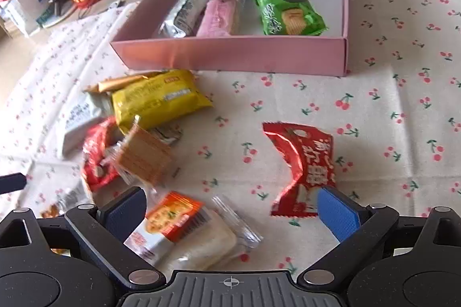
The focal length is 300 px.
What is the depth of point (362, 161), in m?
0.205
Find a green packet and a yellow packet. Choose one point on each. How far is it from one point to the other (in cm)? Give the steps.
Green packet: pixel (285, 6), depth ≈ 26.8 cm
Yellow packet: pixel (157, 98), depth ≈ 25.7 cm
Gap across the image ≈ 14.6 cm
Depth gap = 26.8 - 25.7 = 1.1 cm
Total distance = sqrt(gap across the image^2 + depth gap^2) = sqrt(14.6^2 + 1.1^2) = 14.6 cm
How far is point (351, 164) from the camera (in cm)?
20.6
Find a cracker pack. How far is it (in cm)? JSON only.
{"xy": [146, 158], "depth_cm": 22.6}
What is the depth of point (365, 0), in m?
0.312
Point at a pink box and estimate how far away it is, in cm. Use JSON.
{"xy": [231, 50], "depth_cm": 27.1}
